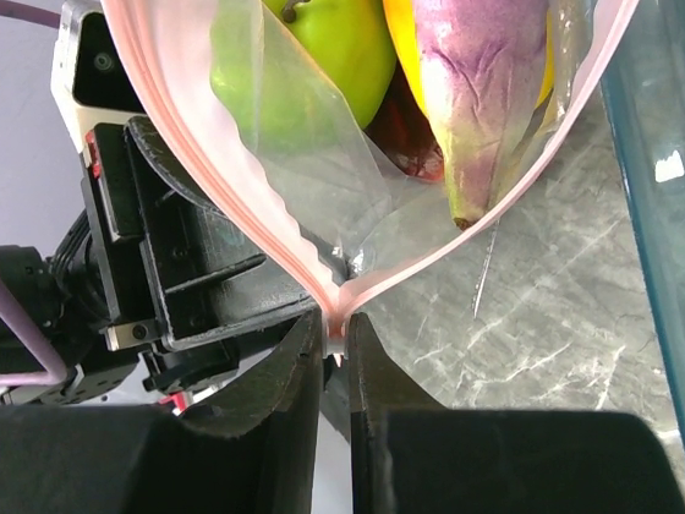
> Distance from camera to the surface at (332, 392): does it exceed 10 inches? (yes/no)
Yes.
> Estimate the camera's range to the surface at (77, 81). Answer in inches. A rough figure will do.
8 inches.
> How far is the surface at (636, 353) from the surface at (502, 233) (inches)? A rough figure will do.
3 inches.
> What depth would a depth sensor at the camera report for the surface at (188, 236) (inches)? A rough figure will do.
8 inches.
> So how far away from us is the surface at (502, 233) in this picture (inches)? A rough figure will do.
9 inches.
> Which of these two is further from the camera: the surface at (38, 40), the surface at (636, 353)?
The surface at (38, 40).
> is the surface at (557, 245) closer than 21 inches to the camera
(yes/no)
Yes.
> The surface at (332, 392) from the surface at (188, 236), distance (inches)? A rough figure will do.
13 inches.
